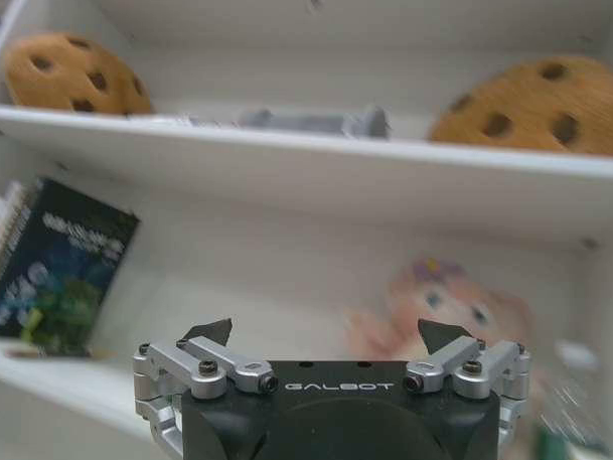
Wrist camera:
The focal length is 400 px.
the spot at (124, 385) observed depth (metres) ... 0.518
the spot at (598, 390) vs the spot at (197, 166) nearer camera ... spot at (598, 390)
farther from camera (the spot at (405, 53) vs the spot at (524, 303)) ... spot at (405, 53)
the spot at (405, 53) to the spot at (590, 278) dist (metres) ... 0.499
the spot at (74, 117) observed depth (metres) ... 0.574
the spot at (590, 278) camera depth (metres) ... 0.511
